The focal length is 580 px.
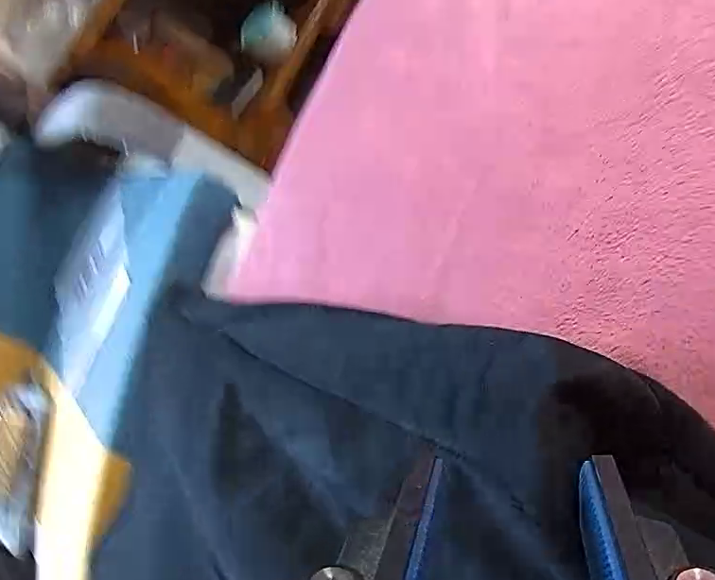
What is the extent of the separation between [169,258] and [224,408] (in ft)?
1.76

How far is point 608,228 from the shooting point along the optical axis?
17.0 cm

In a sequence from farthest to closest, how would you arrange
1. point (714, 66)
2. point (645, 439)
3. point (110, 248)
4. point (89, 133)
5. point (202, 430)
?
point (110, 248)
point (89, 133)
point (202, 430)
point (714, 66)
point (645, 439)

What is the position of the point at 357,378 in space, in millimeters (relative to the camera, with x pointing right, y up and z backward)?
(0, -30, -199)

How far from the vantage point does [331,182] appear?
0.30 meters

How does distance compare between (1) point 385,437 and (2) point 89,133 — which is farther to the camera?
(2) point 89,133

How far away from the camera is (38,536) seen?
0.89 meters

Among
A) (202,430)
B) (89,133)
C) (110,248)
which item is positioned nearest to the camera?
(202,430)

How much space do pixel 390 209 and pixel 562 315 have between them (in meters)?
0.10

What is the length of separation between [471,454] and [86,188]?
1.26 metres

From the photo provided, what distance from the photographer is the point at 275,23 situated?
1.14m

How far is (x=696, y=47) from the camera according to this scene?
16.9 cm

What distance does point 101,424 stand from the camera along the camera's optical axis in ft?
2.52

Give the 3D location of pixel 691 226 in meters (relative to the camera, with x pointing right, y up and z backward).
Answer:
(0.097, 0.020, -0.150)

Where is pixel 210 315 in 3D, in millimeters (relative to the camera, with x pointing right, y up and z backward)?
(-77, -13, -297)

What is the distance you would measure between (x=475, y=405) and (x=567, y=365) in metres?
0.03

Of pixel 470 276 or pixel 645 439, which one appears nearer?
pixel 645 439

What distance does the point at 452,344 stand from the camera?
0.17m

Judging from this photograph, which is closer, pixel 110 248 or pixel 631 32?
pixel 631 32

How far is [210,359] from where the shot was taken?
0.28 metres

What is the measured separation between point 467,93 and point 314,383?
0.14 m

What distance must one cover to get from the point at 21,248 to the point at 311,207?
1.09m

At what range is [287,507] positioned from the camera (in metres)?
0.20
